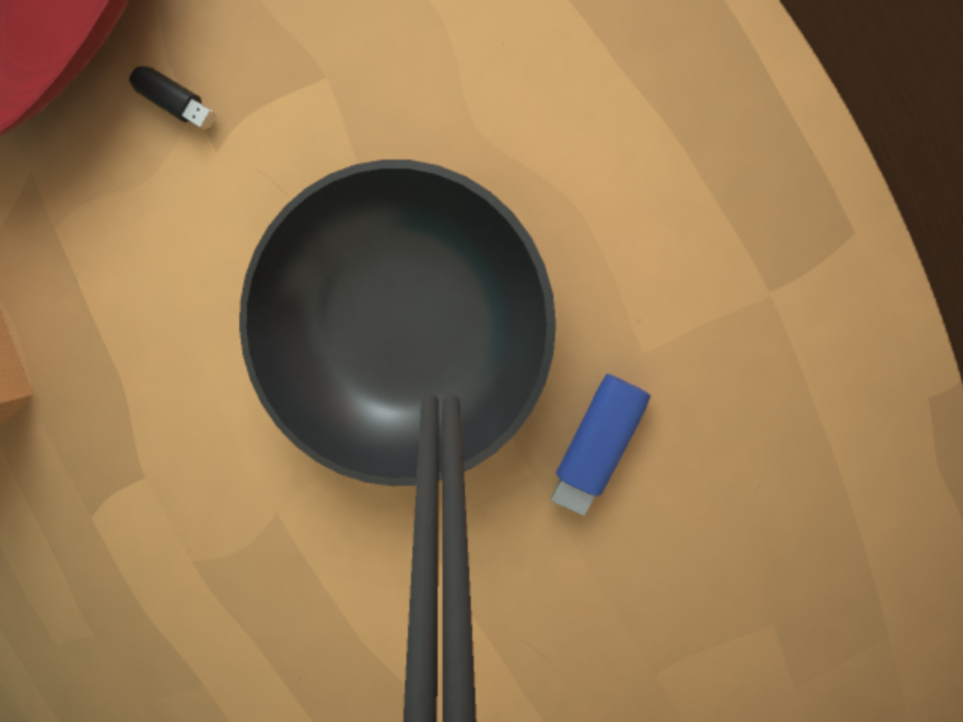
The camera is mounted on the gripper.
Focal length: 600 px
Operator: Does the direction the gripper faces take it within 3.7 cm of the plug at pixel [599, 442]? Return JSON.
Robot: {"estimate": false}
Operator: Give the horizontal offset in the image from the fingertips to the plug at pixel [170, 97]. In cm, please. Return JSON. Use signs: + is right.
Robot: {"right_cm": -11.5}
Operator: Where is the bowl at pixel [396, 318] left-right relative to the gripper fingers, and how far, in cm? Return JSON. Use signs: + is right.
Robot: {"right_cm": -1.6}
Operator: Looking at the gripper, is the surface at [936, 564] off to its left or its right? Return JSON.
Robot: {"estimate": "right"}
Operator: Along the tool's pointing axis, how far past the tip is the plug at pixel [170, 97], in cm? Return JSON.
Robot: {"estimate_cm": 15.0}
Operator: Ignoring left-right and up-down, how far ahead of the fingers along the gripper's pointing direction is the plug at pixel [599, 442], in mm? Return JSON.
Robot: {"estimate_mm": 77}
